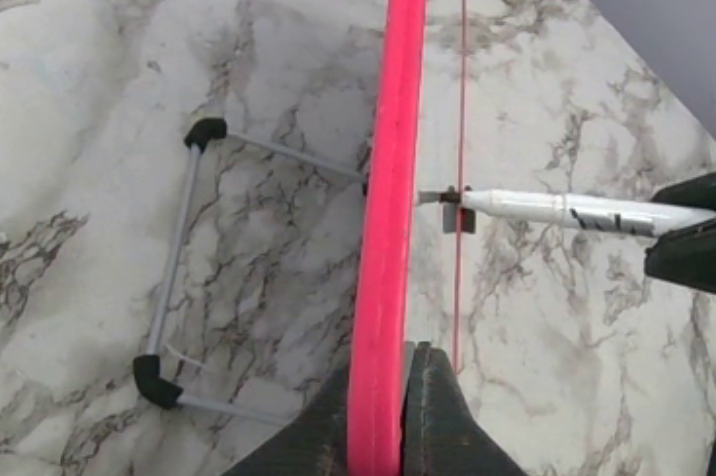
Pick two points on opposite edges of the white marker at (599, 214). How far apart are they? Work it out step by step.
Actual size ≈ 6.7 cm
Edge pixels: (460, 199), (693, 225)
Size in pixels = √((693 − 460)² + (225 − 199)²) = 234 px
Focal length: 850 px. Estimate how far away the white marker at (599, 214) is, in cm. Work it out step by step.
Depth = focal length × actual size / size in pixels = 850 × 6.7 / 234 = 24.3 cm
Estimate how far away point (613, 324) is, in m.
0.575
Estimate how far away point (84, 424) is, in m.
0.328
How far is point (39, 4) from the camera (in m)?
0.405
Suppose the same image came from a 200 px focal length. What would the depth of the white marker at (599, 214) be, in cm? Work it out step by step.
Depth = focal length × actual size / size in pixels = 200 × 6.7 / 234 = 5.7 cm
